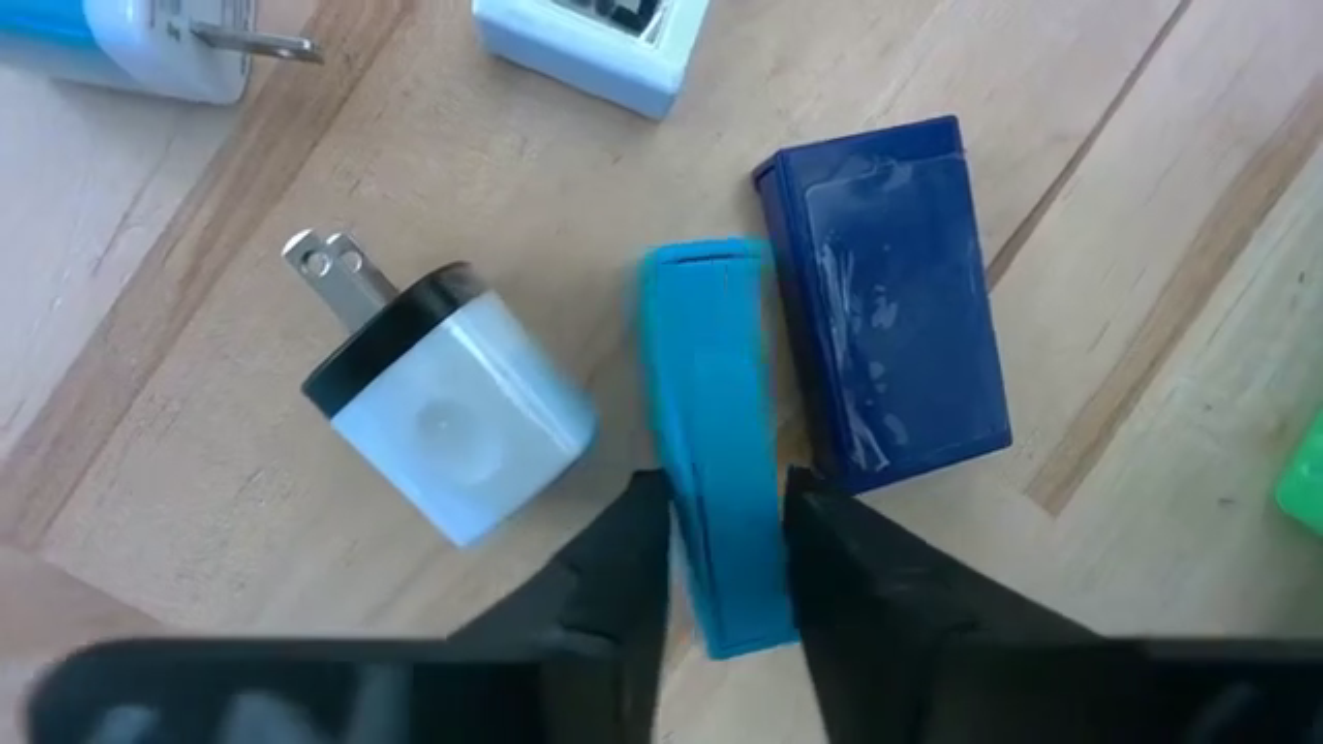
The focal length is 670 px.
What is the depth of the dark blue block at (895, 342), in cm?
11.7
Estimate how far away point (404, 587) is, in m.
0.124
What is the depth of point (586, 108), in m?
0.119
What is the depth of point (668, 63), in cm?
10.6
